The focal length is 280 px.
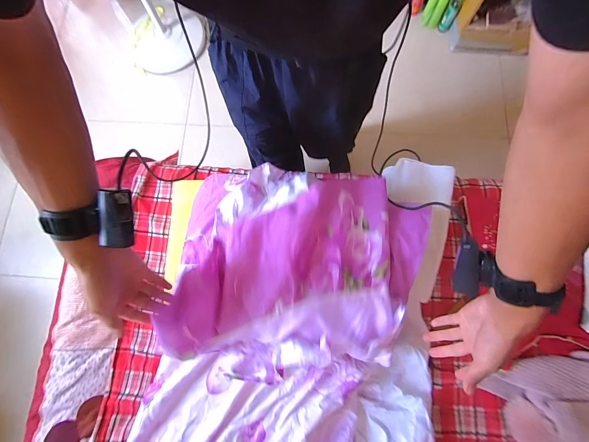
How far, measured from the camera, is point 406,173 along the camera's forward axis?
705 millimetres

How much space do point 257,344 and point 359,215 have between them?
34.2cm

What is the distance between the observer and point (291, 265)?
0.48m

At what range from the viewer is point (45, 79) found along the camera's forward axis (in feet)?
0.88

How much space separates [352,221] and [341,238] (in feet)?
0.18

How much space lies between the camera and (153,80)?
147.8 centimetres

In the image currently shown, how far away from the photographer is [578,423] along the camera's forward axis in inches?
22.91

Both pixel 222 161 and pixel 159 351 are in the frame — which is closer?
pixel 159 351

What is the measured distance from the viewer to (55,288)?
1.50m

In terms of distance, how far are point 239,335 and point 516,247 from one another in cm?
45.7

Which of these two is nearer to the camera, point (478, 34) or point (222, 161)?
point (222, 161)

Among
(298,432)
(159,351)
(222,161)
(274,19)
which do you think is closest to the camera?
(274,19)

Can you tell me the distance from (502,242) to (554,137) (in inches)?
5.04

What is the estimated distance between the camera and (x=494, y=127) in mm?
1389

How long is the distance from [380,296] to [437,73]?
1554 mm

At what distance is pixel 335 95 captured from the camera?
57.4 cm

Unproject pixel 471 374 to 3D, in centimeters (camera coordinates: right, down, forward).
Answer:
(23.5, 20.3, 36.5)

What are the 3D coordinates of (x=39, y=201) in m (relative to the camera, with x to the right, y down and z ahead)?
(-0.280, -0.021, 0.303)

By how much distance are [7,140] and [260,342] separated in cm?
50.1

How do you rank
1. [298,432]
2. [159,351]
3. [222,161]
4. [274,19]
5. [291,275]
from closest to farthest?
[274,19], [291,275], [298,432], [159,351], [222,161]

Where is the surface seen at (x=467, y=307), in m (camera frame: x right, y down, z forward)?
(0.250, 0.125, 0.398)

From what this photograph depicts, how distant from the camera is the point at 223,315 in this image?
1.688 ft

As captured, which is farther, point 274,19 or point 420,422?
point 420,422
